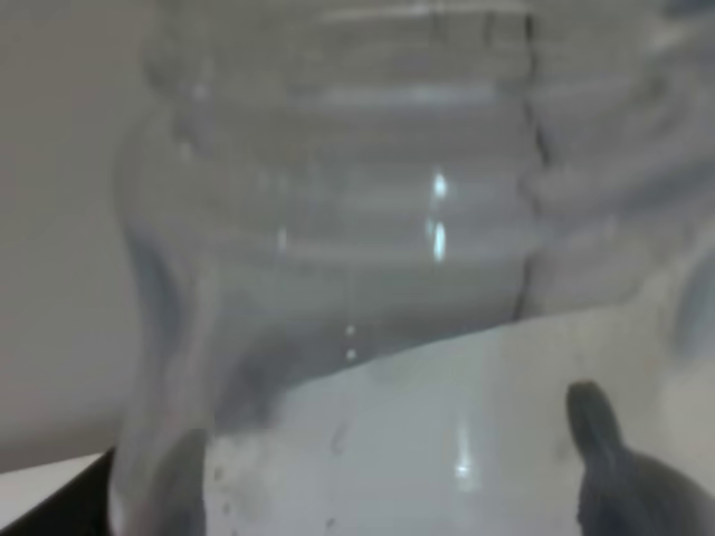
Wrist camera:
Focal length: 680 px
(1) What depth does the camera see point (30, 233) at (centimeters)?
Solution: Estimated at 21.9 centimeters.
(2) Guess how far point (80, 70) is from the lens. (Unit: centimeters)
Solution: The camera is 20.3 centimeters from point (80, 70).
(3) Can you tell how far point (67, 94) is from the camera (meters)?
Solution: Roughly 0.204 meters from the viewpoint.
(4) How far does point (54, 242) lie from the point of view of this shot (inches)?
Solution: About 8.8 inches.
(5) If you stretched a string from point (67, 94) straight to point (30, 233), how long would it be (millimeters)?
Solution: Estimated: 47 millimeters.
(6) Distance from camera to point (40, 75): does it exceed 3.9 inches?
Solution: yes
